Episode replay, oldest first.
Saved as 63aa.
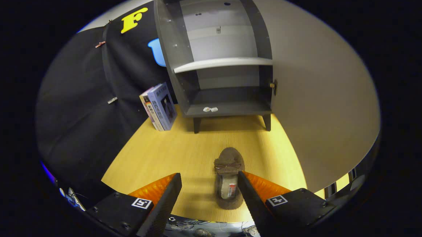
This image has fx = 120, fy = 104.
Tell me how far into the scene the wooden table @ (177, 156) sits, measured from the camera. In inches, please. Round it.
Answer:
18
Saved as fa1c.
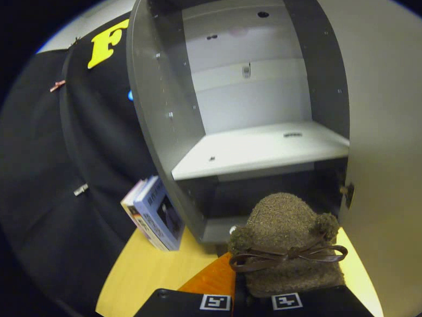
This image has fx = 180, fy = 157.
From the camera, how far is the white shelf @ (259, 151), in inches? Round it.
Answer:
13
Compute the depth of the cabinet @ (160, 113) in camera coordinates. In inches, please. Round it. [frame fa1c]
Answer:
13
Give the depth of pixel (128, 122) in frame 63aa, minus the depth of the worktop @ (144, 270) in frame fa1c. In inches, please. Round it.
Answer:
17
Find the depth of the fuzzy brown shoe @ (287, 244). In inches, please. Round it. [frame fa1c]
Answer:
4
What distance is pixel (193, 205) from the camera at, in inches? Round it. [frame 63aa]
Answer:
10
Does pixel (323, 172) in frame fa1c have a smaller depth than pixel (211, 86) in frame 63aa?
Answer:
yes
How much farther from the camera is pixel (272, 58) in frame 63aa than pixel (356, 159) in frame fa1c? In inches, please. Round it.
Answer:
3
